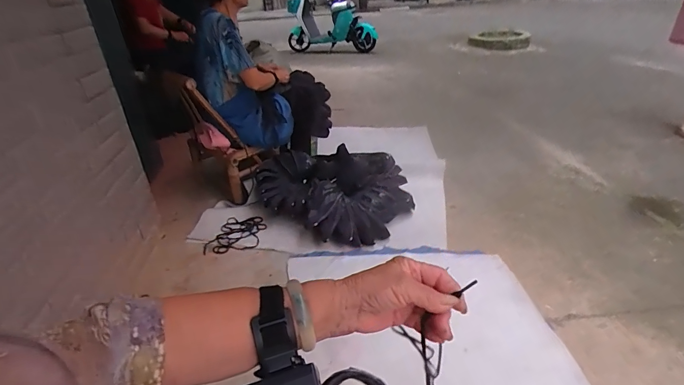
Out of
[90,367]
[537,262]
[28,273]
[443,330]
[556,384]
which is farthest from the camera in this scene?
[537,262]

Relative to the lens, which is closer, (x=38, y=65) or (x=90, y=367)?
(x=90, y=367)

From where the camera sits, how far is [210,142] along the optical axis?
65.93 inches

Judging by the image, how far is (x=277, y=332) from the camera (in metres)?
0.33

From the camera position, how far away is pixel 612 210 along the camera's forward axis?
172.5cm

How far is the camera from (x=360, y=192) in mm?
1502

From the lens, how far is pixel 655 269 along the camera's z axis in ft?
4.54

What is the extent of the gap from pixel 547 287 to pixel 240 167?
4.195ft

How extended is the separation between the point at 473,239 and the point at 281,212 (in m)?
0.79

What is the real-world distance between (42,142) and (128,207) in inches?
16.31

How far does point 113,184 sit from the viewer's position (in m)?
1.21

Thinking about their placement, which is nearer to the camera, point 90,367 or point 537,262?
point 90,367

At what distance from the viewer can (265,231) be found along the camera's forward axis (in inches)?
61.17

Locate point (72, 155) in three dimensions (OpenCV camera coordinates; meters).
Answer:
(-0.738, -0.102, 1.052)

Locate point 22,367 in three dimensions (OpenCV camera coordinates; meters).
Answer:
(-0.184, 0.101, 0.221)

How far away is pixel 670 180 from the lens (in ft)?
6.65

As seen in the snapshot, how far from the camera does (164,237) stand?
1526 mm

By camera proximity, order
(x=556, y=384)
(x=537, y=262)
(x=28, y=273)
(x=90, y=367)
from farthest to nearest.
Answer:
1. (x=537, y=262)
2. (x=556, y=384)
3. (x=28, y=273)
4. (x=90, y=367)

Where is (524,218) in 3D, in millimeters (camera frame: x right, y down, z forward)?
(763, 107, 1602)

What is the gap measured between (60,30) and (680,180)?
8.938ft

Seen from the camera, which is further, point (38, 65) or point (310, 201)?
point (310, 201)

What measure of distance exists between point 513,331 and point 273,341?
3.129 feet

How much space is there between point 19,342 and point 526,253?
1.52 meters
